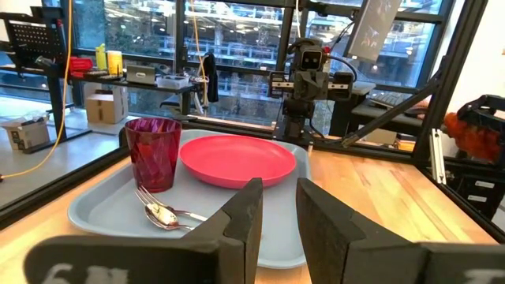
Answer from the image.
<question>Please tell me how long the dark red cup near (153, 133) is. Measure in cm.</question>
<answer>13.2 centimeters.</answer>
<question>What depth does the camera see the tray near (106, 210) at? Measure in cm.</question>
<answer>The camera is 38.2 centimeters from the tray near (106, 210).</answer>
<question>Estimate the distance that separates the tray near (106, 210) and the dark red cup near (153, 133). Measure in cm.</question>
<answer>About 13.4 centimeters, straight-line.</answer>
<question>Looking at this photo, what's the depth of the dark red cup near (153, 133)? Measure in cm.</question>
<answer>Maybe 40.8 centimeters.</answer>
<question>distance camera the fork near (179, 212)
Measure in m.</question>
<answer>Depth: 0.395 meters.</answer>
